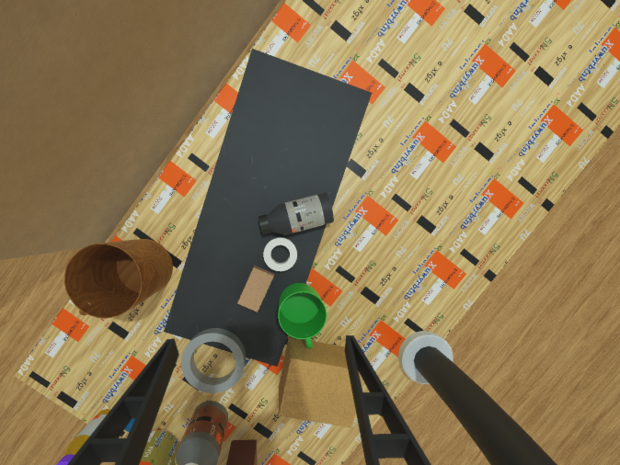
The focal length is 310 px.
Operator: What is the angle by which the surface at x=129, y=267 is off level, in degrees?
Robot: about 0°
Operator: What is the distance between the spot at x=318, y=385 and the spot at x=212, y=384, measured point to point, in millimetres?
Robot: about 186 millimetres
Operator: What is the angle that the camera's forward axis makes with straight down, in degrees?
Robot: about 6°
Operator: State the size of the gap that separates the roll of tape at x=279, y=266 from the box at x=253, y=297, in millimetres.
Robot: about 9 millimetres
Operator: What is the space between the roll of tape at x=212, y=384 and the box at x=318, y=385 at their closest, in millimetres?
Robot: about 66 millimetres
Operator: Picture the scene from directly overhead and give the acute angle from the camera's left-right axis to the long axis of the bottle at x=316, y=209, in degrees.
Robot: about 14°
